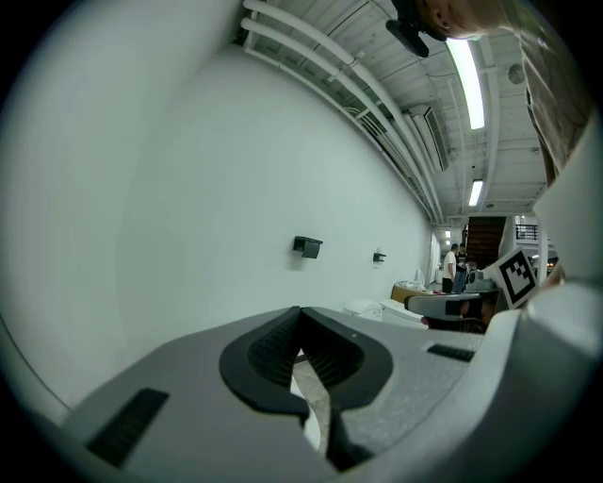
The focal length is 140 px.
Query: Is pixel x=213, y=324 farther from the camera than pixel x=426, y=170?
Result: Nope.
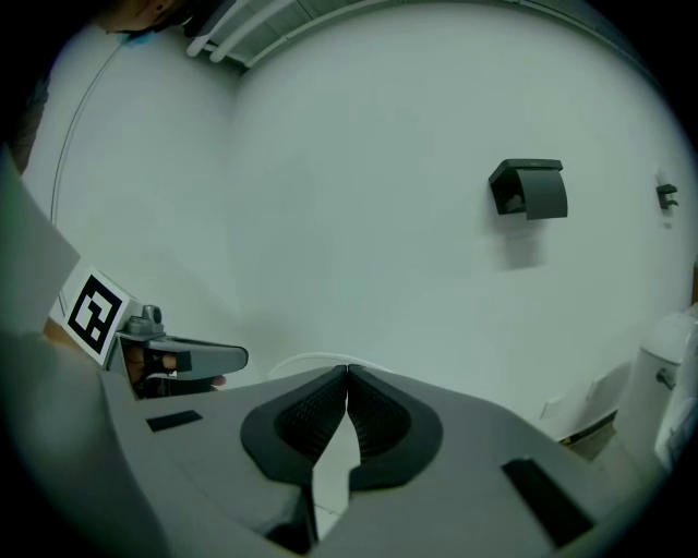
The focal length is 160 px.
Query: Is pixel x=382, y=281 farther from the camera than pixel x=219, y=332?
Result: Nope.
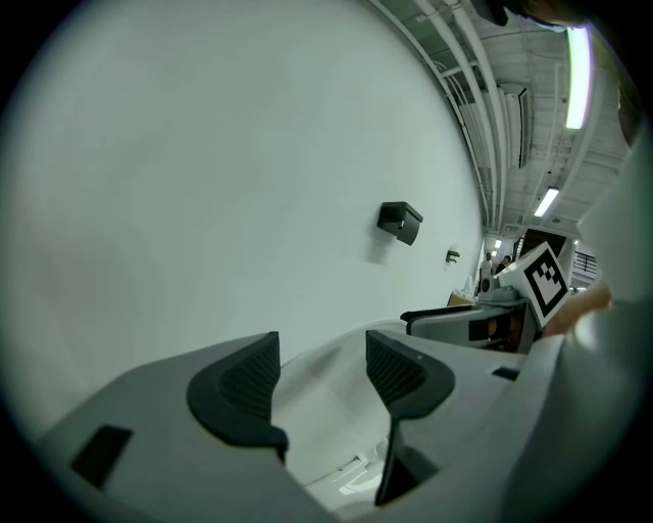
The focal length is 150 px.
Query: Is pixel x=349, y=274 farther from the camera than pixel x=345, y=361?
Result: Nope.
